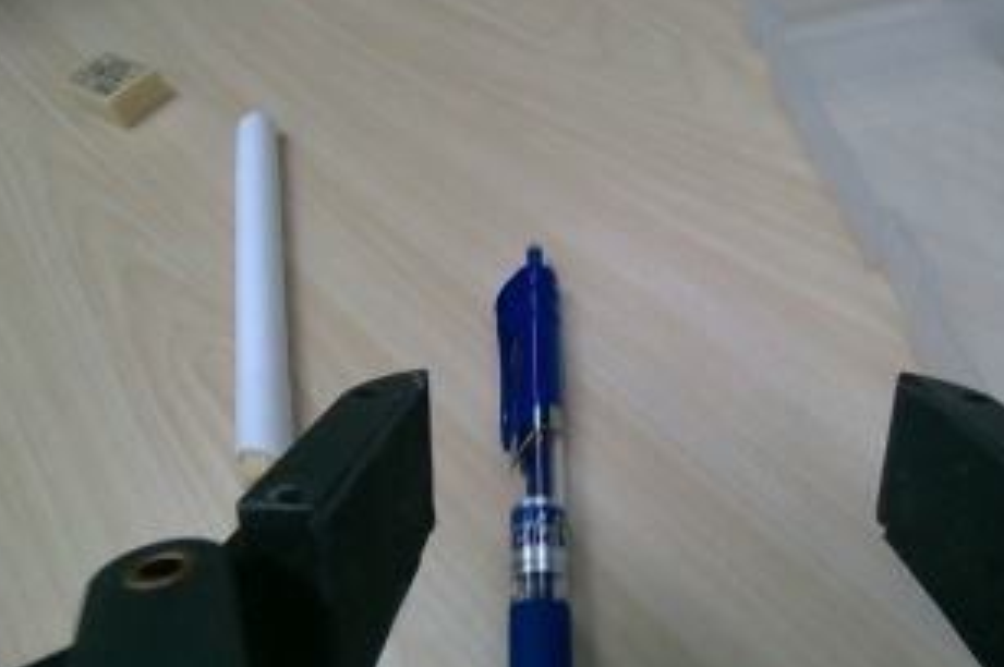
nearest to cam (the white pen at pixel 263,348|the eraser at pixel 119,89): The white pen
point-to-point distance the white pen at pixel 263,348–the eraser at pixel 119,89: 15 cm
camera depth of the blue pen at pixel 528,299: 18 cm
